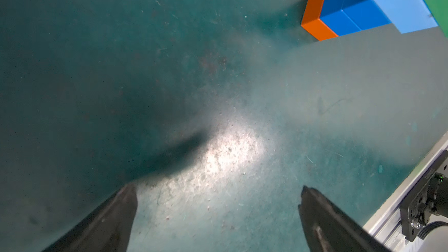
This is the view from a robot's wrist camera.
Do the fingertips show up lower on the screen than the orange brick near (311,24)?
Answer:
Yes.
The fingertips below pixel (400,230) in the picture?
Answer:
No.
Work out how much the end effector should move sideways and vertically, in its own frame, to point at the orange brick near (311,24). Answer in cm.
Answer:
Shift 8 centimetres to the right and 8 centimetres up.
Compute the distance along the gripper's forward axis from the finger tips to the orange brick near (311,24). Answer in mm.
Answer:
105 millimetres forward.
